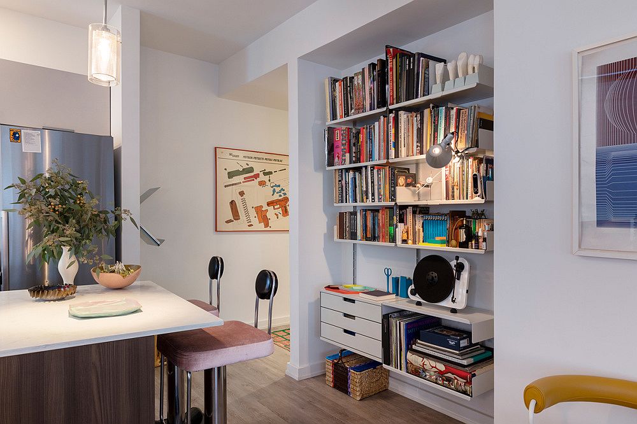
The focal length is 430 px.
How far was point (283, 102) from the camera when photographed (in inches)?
182

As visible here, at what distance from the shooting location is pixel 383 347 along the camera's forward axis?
2729mm

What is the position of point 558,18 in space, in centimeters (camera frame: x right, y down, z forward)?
(96, -77, 170)

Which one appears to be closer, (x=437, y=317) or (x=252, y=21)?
(x=437, y=317)

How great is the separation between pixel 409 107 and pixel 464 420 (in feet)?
6.61

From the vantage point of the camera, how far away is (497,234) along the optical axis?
1.91 meters

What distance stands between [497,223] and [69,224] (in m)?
2.04

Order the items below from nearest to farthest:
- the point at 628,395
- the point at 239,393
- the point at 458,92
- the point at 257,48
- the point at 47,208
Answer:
the point at 628,395, the point at 47,208, the point at 458,92, the point at 239,393, the point at 257,48

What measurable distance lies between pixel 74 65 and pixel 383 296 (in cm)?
315

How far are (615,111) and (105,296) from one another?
2323mm

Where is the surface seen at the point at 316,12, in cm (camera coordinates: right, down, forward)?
(-1, -149, 317)

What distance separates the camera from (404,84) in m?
2.73

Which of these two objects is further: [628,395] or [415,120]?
[415,120]

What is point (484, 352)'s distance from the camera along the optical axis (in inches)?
96.4

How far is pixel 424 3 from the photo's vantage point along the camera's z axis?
2.48 meters

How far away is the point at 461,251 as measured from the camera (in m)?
2.40

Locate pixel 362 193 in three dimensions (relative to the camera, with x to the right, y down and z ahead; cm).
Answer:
(32, -14, 309)

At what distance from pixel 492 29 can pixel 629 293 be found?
1746mm

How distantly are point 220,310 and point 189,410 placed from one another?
7.86ft

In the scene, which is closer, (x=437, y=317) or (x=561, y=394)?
(x=561, y=394)

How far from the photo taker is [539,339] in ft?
5.73

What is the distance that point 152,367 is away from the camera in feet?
5.27

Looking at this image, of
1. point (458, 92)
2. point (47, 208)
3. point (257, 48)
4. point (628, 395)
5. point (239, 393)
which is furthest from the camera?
point (257, 48)
